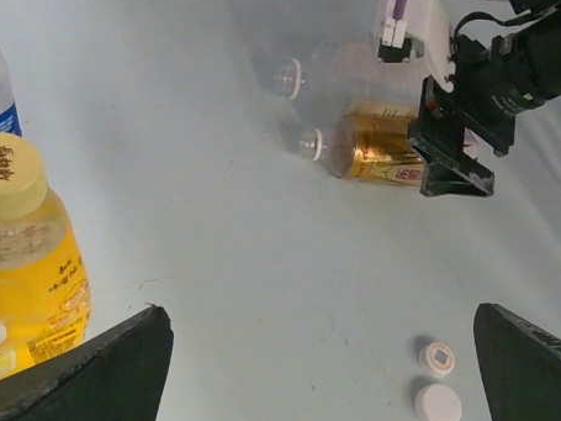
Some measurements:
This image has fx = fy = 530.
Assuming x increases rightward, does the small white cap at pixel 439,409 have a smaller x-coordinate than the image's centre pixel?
No
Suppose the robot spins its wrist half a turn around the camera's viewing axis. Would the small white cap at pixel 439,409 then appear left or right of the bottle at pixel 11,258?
Left
